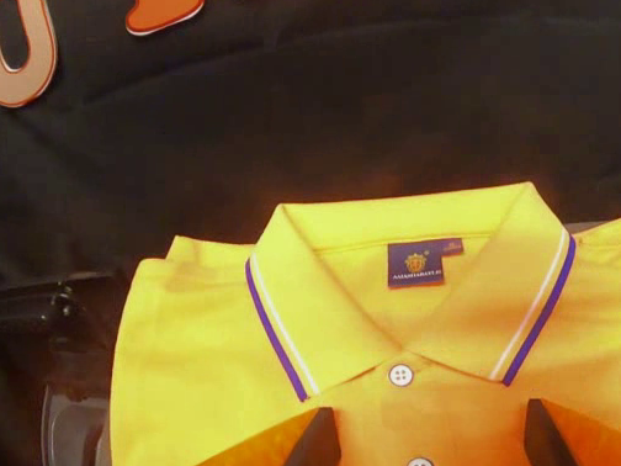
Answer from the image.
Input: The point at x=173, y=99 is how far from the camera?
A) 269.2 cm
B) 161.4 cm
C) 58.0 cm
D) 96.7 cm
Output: C
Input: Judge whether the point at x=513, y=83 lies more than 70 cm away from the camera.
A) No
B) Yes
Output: A
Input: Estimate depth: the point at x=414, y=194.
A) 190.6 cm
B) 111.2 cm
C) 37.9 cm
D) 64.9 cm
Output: D
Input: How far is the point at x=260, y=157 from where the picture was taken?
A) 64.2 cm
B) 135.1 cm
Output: A
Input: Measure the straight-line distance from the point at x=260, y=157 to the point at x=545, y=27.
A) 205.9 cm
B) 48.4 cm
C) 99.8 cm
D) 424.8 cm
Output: B
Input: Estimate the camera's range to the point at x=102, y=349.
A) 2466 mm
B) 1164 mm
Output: B
